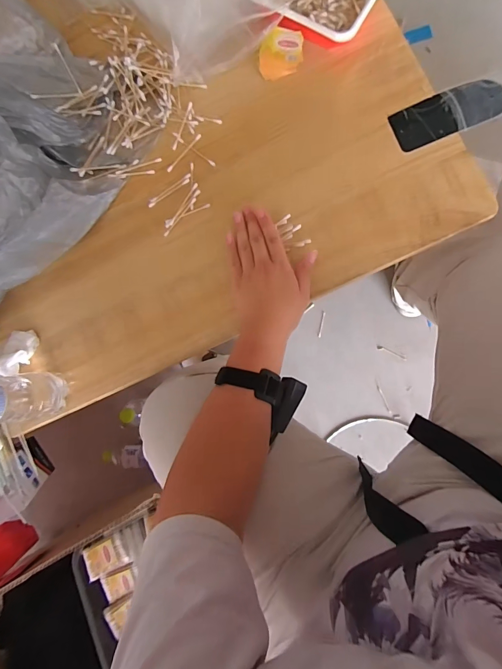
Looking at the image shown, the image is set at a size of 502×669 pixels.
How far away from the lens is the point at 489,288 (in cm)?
46.5

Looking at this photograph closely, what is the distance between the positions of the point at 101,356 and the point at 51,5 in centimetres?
54.3

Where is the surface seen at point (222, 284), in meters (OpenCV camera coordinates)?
(-0.041, -0.074, 0.522)

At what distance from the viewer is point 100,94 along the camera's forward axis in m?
0.53

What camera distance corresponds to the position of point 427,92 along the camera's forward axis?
49.2 cm

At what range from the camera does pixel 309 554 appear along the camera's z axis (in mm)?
385

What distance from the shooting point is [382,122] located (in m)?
0.49

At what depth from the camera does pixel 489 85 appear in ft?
1.58

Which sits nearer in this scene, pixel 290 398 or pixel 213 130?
pixel 290 398

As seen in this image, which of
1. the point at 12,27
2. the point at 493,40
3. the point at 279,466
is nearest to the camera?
the point at 279,466

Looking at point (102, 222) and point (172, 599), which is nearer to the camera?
point (172, 599)

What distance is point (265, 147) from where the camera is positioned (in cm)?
51.3

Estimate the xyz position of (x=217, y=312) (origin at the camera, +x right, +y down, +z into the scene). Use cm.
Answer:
(-5.0, -3.3, 52.2)

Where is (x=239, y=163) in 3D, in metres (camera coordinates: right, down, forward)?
(-0.016, -0.247, 0.516)

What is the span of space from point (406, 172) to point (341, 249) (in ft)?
0.44

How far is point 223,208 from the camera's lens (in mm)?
516

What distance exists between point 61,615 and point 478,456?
911mm

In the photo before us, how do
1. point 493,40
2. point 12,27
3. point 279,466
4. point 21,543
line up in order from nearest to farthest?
point 279,466 < point 12,27 < point 21,543 < point 493,40

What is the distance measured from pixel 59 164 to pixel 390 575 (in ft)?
2.07

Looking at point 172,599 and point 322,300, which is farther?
point 322,300

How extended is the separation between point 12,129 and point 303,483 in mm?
584

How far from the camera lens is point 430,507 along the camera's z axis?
361 mm

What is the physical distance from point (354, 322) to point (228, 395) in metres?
0.65
